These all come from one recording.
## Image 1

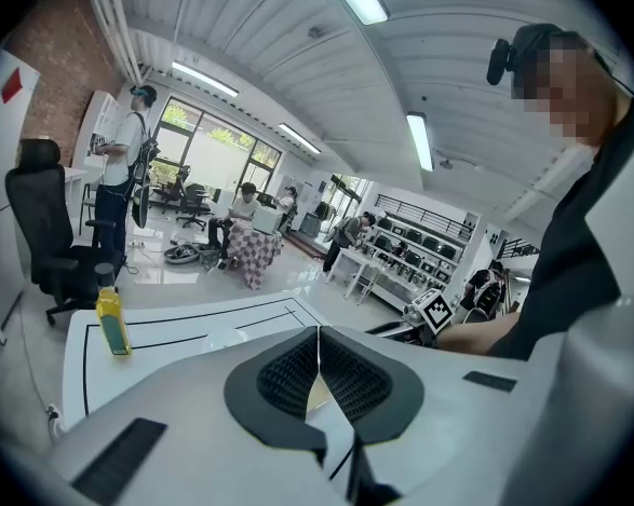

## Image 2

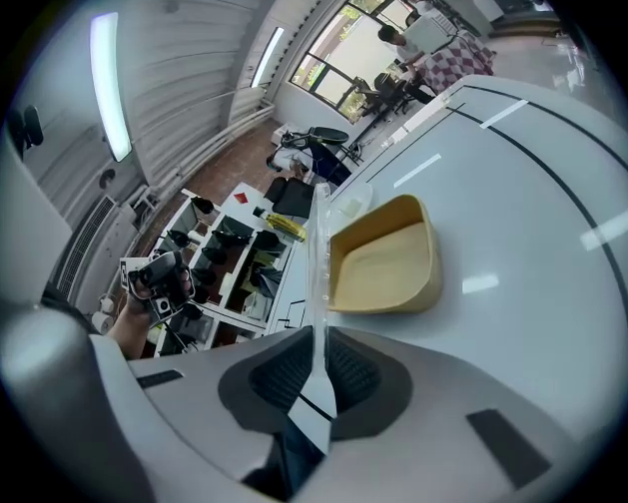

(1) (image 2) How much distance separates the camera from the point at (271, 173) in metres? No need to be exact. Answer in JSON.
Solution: {"estimate_m": 3.1}
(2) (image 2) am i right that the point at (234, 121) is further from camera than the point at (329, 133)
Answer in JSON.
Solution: {"estimate": true}
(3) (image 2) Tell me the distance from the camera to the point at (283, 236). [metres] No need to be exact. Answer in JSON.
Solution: {"estimate_m": 2.0}
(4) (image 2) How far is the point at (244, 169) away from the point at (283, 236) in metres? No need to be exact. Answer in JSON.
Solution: {"estimate_m": 2.0}
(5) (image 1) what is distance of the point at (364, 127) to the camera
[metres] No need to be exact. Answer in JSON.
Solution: {"estimate_m": 2.5}
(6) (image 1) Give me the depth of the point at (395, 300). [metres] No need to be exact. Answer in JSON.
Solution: {"estimate_m": 3.7}
